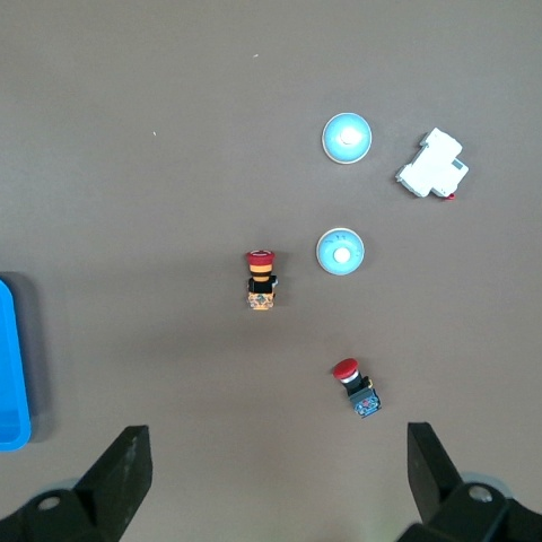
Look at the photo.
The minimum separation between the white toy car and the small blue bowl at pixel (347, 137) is 1.9 in.
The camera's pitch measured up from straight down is 12°.
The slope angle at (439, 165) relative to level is 1°.
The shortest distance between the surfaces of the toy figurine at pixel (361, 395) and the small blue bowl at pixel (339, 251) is 4.8 in.
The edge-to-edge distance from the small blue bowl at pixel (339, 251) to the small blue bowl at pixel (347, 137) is 3.3 in.
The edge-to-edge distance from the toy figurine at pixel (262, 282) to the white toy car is 7.3 in.
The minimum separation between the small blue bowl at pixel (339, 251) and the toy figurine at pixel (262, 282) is 2.2 in.
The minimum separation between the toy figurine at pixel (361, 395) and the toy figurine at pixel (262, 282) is 4.9 in.
